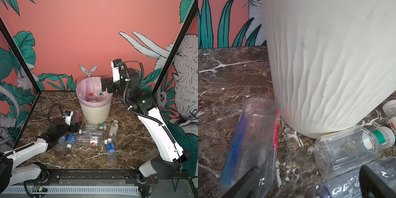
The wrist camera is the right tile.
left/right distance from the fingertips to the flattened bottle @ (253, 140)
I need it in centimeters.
For the flattened bottle @ (253, 140): 7.8 cm left.

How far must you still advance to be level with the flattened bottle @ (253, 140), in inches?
The flattened bottle @ (253, 140) is 2.9 in ahead.

